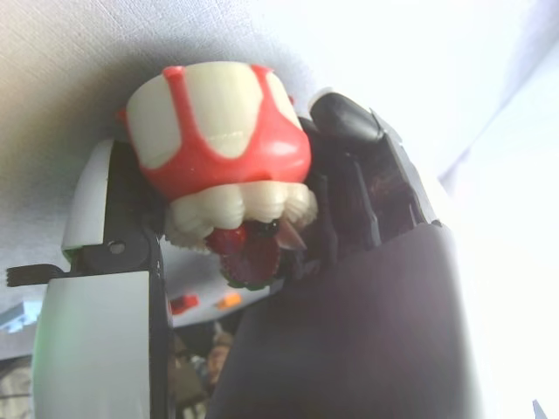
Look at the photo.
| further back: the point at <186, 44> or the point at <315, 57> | point at <315, 57> |
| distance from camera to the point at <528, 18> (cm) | 16.0 |
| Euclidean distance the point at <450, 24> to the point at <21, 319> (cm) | 33.7 |
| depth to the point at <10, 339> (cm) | 27.0 |
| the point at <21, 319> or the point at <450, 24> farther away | point at <21, 319> |
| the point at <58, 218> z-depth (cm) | 14.1 |
